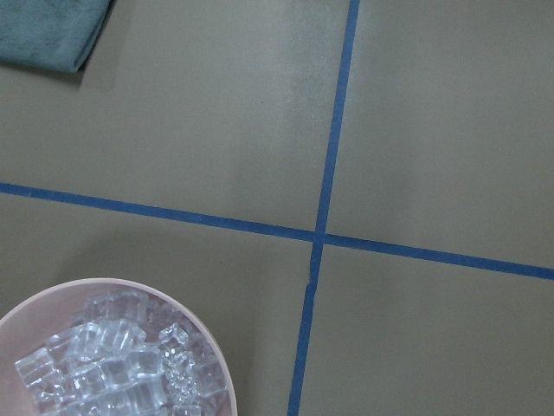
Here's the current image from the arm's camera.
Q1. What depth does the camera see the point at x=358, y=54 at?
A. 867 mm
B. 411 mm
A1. B

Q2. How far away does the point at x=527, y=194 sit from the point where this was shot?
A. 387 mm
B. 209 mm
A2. A

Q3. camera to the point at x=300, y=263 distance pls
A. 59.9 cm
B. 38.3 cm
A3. B

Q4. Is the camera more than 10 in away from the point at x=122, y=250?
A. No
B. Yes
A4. B

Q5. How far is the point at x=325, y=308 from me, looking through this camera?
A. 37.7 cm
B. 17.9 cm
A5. A

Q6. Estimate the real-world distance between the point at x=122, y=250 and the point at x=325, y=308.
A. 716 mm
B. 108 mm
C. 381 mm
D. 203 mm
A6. D

